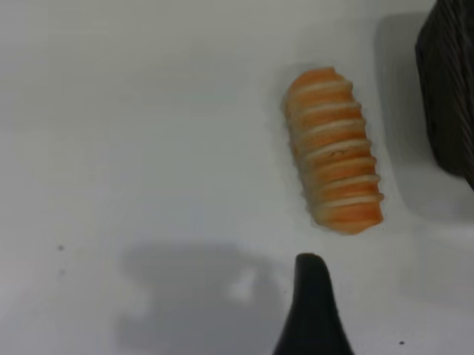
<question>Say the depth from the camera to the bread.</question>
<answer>approx. 0.342m</answer>
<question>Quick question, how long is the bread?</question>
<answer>approx. 0.131m</answer>
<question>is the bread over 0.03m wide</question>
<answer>yes</answer>
